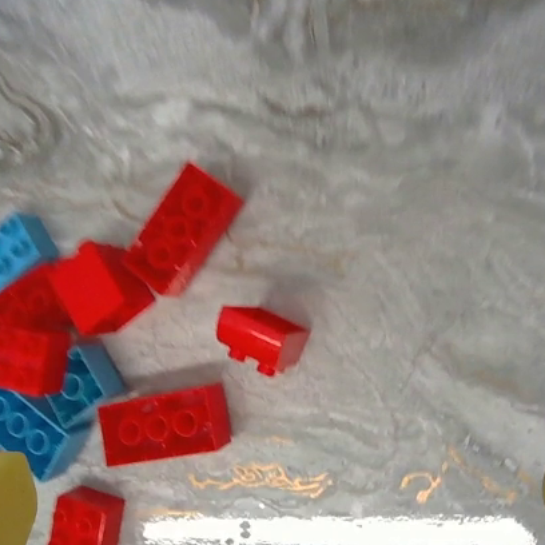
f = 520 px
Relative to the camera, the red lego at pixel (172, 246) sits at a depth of 26.8 cm.
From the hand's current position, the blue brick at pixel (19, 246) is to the left.
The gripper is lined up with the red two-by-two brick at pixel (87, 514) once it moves 10.4 cm left and 15.9 cm down.
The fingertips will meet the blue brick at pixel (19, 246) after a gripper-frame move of 14.9 cm left, 3.8 cm down and 20.2 cm forward.
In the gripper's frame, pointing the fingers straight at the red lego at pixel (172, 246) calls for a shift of 5.7 cm left and 2.9 cm down.
